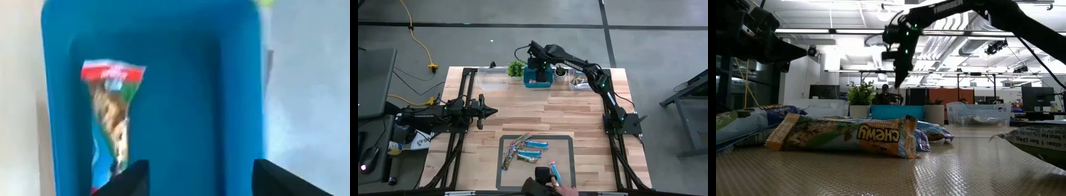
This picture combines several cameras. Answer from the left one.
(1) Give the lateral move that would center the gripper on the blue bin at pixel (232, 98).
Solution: right 3.5 centimeters
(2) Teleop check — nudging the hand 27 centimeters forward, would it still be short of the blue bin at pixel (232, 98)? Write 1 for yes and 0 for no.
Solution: 0
